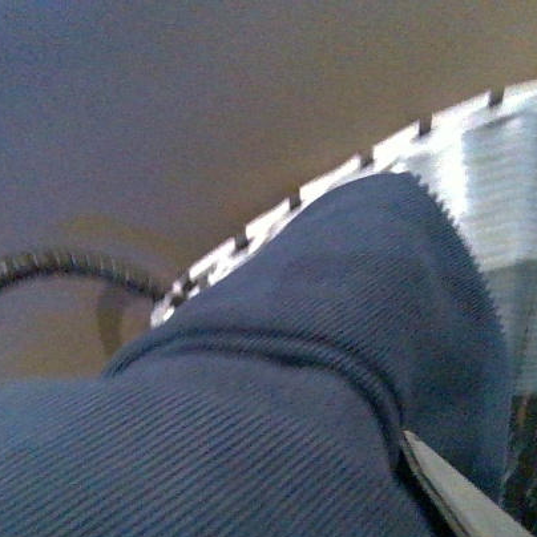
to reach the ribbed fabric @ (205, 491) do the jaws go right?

No

